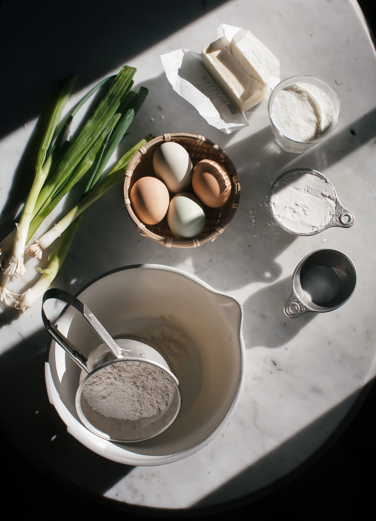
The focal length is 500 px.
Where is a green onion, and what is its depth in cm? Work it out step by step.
Location: (36, 184)
Opposite edges: (10, 276), (69, 77)
Apparent span = √((69 − 10)² + (276 − 77)²) = 208 px
Actual span ≈ 22.5 cm
Depth = focal length × actual span ÷ apparent span = 500 × 22.5 ÷ 208 = 54.1 cm
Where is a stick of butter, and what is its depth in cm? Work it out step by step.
Location: (240, 66)
Opposite edges: (218, 27), (259, 101)
Apparent span = √((259 − 218)² + (101 − 27)²) = 85 px
Actual span ≈ 9.4 cm
Depth = focal length × actual span ÷ apparent span = 500 × 9.4 ÷ 85 = 55.3 cm
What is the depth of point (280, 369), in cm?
57.7
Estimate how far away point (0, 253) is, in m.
0.557
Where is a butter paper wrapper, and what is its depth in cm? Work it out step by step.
Location: (207, 87)
Opposite edges: (175, 90), (278, 62)
Apparent span = √((278 − 175)² + (90 − 62)²) = 107 px
Actual span ≈ 12.1 cm
Depth = focal length × actual span ÷ apparent span = 500 × 12.1 ÷ 107 = 56.5 cm
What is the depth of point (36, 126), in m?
0.579
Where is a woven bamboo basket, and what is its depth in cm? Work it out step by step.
Location: (195, 156)
Opposite edges: (157, 138), (210, 240)
Apparent span = √((210 − 157)² + (240 − 138)²) = 115 px
Actual span ≈ 12.7 cm
Depth = focal length × actual span ÷ apparent span = 500 × 12.7 ÷ 115 = 55.2 cm
